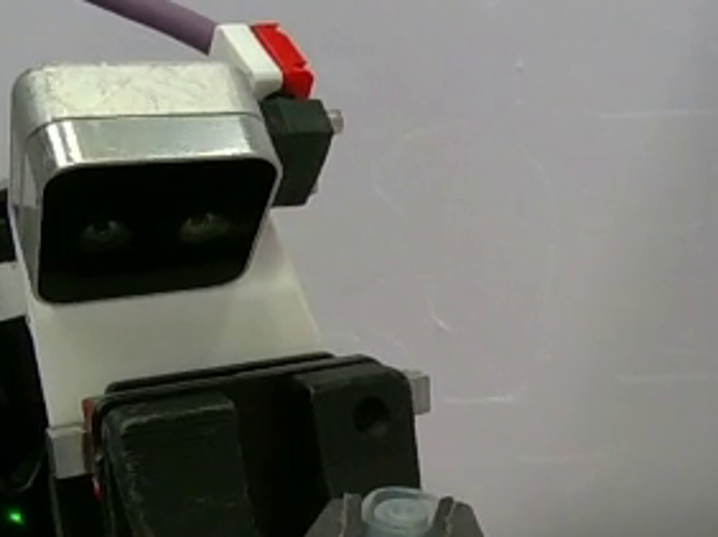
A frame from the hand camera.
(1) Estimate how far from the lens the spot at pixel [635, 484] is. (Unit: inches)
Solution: The spot at pixel [635, 484] has a depth from the camera of 28.9 inches.
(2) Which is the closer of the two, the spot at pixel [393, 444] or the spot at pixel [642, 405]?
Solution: Of the two, the spot at pixel [393, 444] and the spot at pixel [642, 405], the one nearest the camera is the spot at pixel [393, 444].
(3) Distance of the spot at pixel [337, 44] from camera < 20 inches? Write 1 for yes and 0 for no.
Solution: 0
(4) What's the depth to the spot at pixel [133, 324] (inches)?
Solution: The depth at the spot at pixel [133, 324] is 8.0 inches.
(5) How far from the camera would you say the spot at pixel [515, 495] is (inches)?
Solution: The distance from the camera to the spot at pixel [515, 495] is 28.9 inches.
